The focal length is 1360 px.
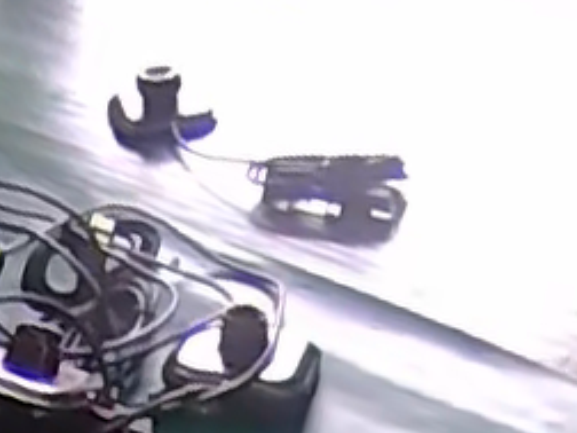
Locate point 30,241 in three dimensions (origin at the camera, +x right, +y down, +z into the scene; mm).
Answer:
(-117, 11, 613)

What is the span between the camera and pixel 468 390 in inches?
22.31

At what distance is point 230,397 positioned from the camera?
53.5cm

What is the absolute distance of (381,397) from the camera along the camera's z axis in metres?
0.572

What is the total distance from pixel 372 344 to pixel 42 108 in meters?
0.329

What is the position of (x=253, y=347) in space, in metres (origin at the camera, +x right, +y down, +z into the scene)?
(-0.015, 0.053, 0.554)

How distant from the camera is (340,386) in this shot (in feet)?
1.899

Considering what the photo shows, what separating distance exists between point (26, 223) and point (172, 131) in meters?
0.176

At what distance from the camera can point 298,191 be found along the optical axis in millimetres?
702

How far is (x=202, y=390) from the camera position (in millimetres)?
532

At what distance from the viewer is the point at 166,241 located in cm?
64.8

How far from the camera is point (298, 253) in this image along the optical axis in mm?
642

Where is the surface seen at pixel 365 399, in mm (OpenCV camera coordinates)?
(31, 76, 566)

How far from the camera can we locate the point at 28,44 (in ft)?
3.059
